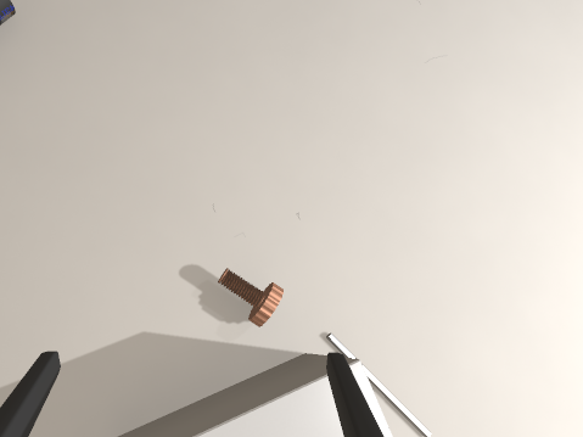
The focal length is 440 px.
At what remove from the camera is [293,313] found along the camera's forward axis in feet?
0.816

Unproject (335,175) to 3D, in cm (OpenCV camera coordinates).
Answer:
(2.6, -2.7, 28.0)

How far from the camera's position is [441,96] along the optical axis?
0.323 m

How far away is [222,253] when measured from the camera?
0.801 feet

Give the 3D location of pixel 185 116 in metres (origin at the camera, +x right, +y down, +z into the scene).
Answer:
(-0.065, -0.062, 0.259)

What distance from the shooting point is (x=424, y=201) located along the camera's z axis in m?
0.296

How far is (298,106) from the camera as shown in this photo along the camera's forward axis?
0.936 ft

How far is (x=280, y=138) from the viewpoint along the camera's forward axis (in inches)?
10.84

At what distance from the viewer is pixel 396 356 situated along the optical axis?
26.2 cm

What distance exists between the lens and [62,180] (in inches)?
8.87

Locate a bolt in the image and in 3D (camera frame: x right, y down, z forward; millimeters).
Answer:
(253, 296), at (-21, 41, 228)
